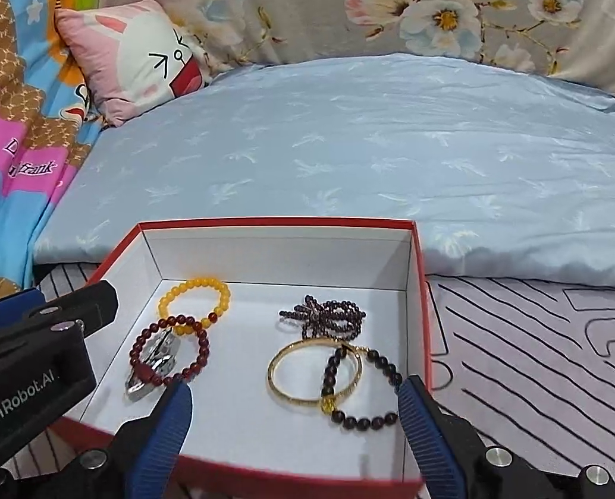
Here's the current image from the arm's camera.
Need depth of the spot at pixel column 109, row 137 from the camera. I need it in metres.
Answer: The camera is 0.651 m from the spot at pixel column 109, row 137.
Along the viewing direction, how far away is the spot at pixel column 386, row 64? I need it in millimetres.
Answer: 850 mm from the camera.
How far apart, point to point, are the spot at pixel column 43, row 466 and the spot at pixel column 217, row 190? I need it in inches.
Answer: approx 12.2 in
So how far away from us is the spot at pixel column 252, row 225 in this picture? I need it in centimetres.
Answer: Estimated at 27.8 cm.
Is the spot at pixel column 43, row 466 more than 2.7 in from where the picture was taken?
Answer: yes
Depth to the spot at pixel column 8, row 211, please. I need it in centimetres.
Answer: Looks like 37.2 cm.
